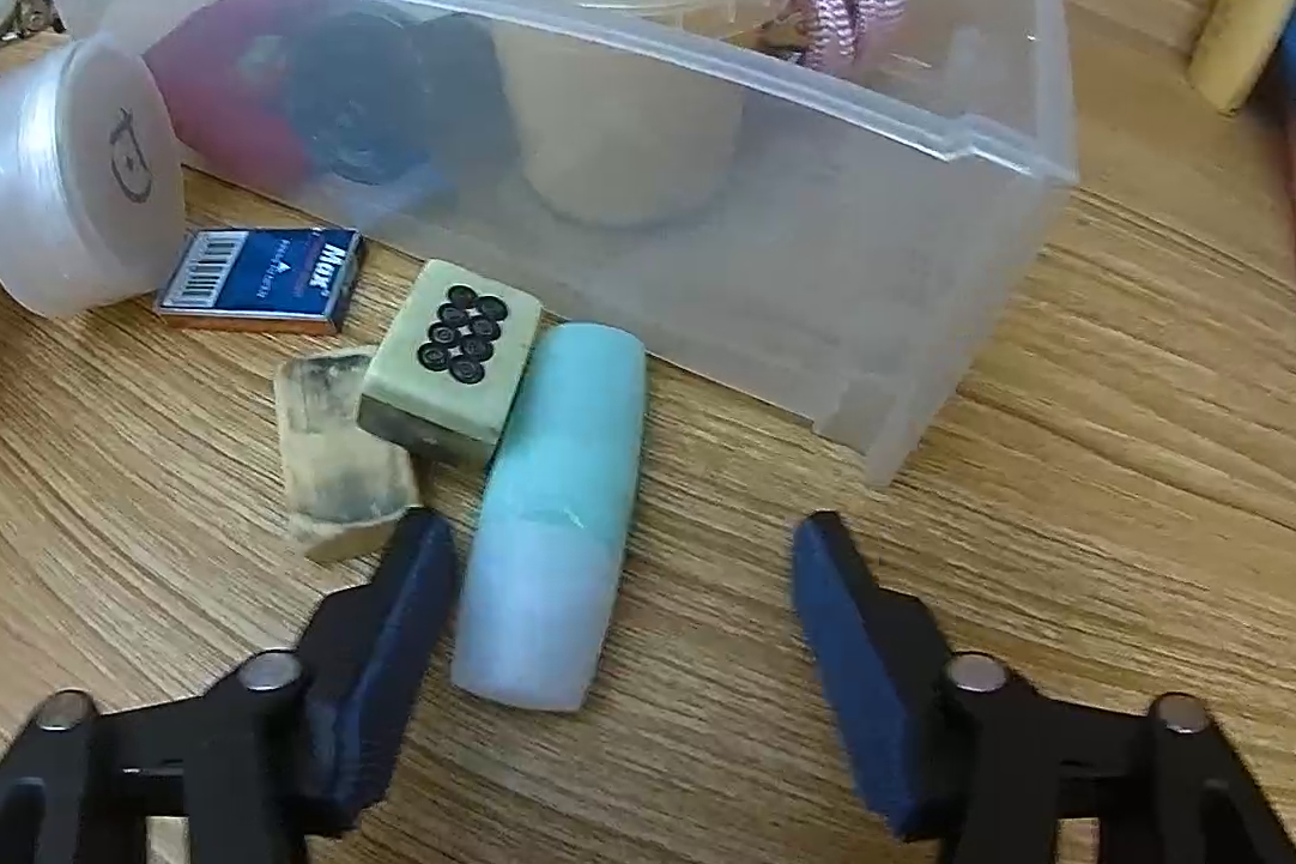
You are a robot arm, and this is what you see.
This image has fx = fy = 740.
the mint-green tube real width: 25 millimetres.
the mahjong tile/the blue box farther from lens: The blue box.
farther from viewpoint the bin vs the mint-green tube: The mint-green tube.
camera proximity the worn eraser vs the cream tub: The cream tub.
3D distance between the worn eraser near x=338, y=449 and the mahjong tile near x=452, y=352: 28 millimetres.
